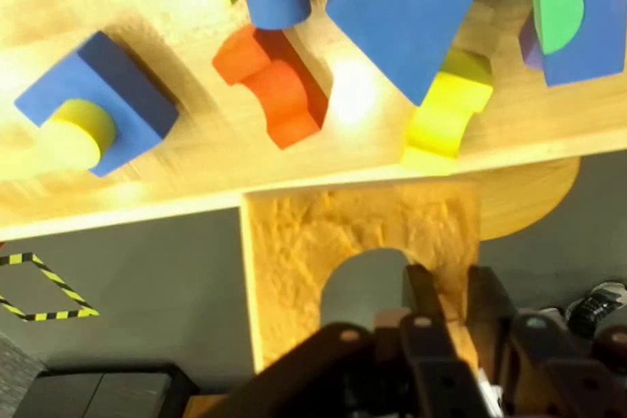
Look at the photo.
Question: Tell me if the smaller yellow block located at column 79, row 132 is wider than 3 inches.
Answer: no

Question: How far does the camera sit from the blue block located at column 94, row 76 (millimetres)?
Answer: about 329 millimetres

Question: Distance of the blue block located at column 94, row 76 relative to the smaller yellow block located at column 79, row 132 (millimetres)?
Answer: about 39 millimetres

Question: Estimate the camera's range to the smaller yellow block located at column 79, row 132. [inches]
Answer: about 13.3 inches

